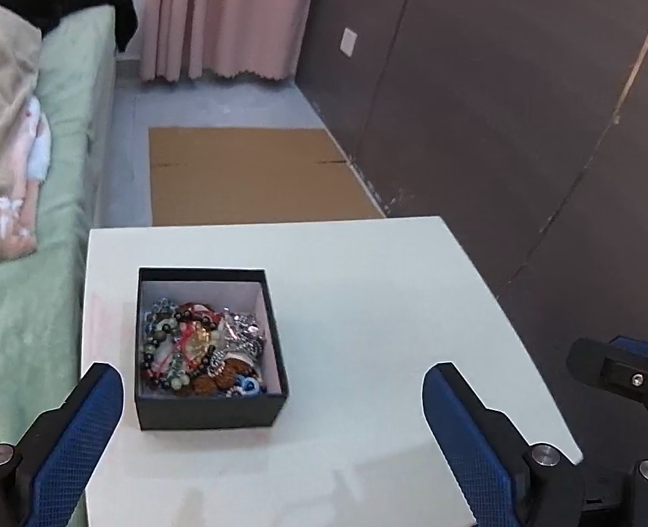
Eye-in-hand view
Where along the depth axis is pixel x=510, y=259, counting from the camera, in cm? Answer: About 86.7 centimetres.
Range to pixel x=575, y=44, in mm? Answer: Roughly 623 millimetres.
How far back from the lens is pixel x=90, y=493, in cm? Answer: Pixel x=90, y=493 sits about 23.1 centimetres away.
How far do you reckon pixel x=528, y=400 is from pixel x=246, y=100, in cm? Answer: approx 161.2 centimetres
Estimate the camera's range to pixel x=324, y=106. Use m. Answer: Around 1.633 metres.
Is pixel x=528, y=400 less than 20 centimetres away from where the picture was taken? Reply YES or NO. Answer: NO.
